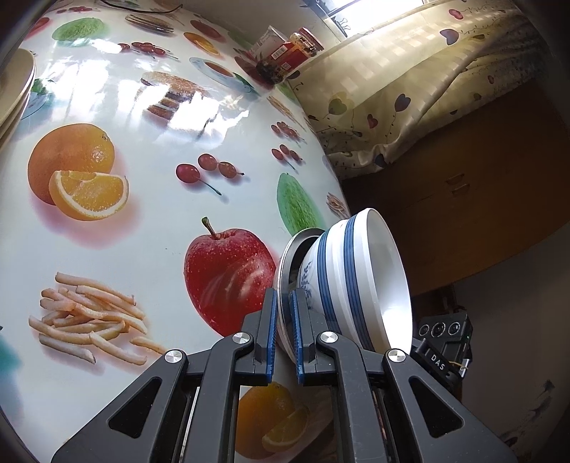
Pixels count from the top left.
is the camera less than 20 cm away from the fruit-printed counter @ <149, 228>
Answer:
yes
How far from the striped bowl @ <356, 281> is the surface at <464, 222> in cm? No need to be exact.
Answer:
Best guess: 99 cm.
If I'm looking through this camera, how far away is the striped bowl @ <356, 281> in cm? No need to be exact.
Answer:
I'd estimate 10 cm.
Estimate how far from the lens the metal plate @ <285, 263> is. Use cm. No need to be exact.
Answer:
Depth: 13 cm.
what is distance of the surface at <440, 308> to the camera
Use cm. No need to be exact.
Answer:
Approximately 102 cm.
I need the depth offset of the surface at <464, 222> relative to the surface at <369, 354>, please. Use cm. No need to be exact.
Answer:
The surface at <464, 222> is farther by 65 cm.
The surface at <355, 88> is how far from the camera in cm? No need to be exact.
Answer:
The camera is 46 cm from the surface at <355, 88>.
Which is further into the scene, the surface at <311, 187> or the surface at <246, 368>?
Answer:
The surface at <311, 187>.
